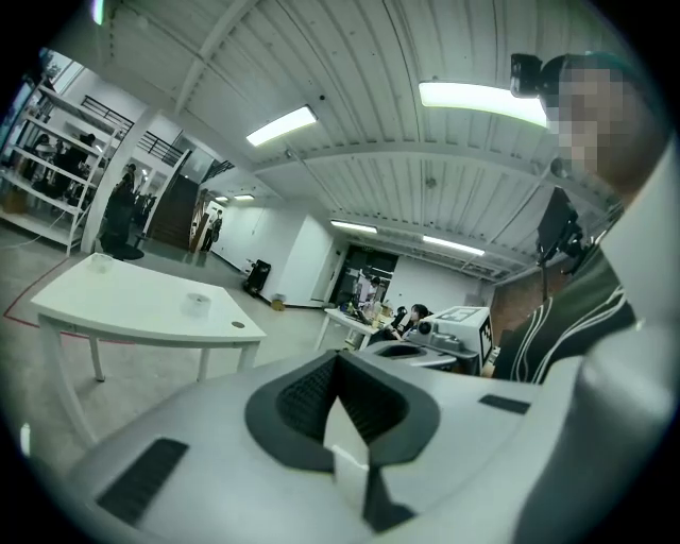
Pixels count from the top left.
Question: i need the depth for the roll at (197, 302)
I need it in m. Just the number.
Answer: 0.43

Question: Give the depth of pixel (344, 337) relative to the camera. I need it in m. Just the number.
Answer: 3.01

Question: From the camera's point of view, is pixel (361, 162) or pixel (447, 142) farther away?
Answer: pixel (361, 162)

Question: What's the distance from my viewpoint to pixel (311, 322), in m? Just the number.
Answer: 3.19

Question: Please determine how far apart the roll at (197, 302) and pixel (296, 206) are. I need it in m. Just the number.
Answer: 3.35

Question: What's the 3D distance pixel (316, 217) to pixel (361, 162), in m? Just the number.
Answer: 1.79

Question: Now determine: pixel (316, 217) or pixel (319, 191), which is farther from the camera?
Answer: pixel (316, 217)

